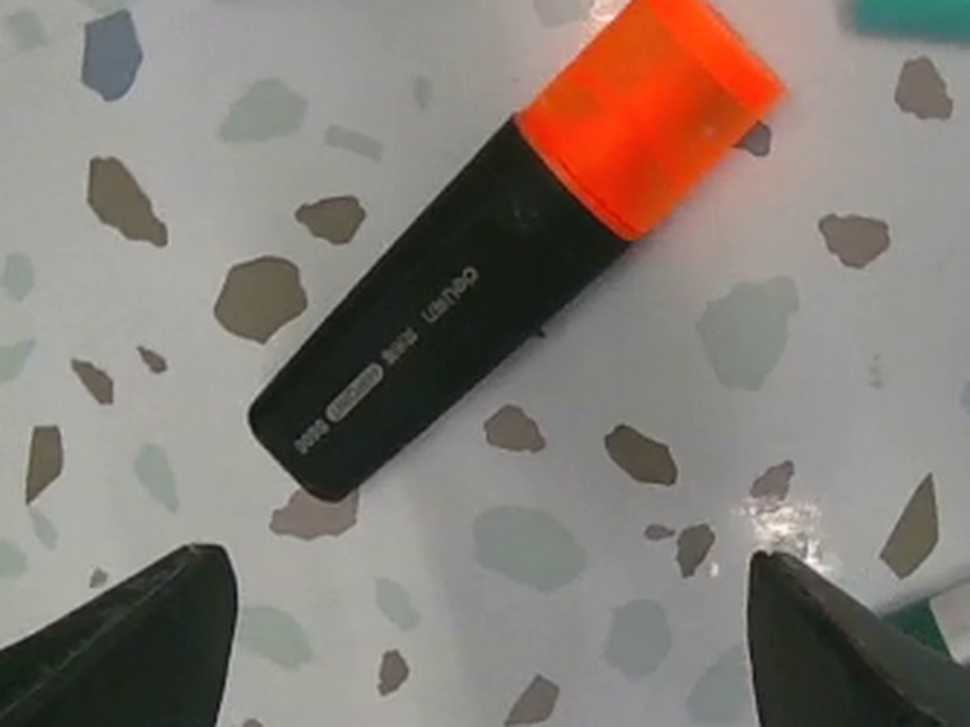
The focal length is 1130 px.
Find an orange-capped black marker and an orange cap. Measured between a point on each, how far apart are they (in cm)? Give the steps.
Orange-capped black marker: at (586, 169), depth: about 16.9 cm
Orange cap: at (664, 88), depth: about 16.5 cm
Offset across the image: about 1.6 cm
Depth offset = 16.9 - 16.5 = 0.4 cm
Straight-line distance = sqrt(offset across the image^2 + depth offset^2) = sqrt(1.6^2 + 0.4^2) = 1.6 cm
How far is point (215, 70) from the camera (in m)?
0.195
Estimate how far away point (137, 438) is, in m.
0.218
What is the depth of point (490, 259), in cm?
17.7
